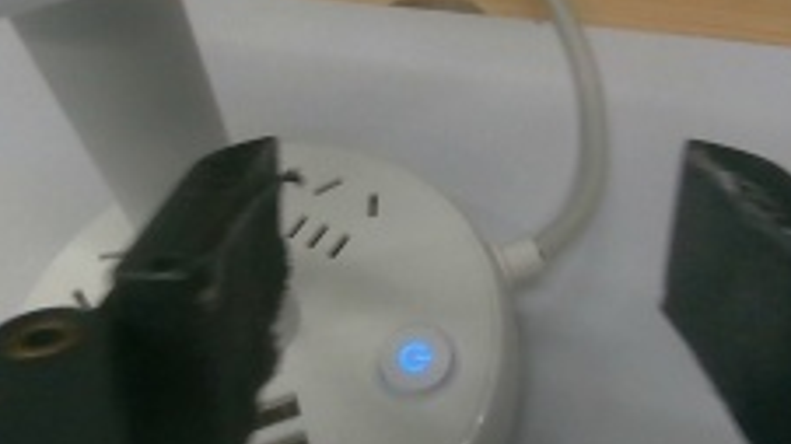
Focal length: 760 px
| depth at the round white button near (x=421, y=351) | 16 cm. |
